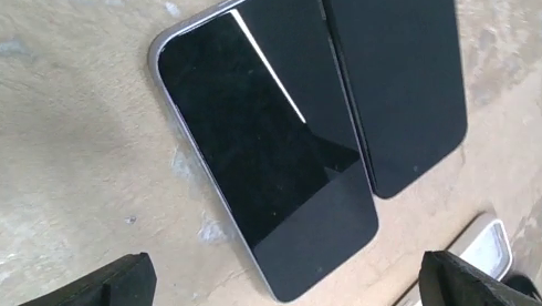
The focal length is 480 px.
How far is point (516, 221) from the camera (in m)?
0.372
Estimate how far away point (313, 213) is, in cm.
22.9
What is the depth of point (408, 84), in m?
0.230
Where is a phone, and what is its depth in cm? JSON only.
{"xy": [242, 62], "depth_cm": 17.8}
